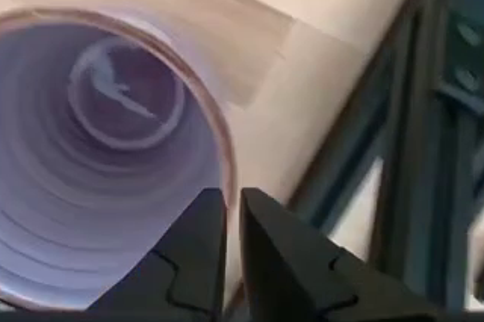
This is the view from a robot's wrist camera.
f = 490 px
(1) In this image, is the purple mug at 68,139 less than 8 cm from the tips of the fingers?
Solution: No.
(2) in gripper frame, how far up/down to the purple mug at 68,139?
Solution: Down: 2.6 cm.
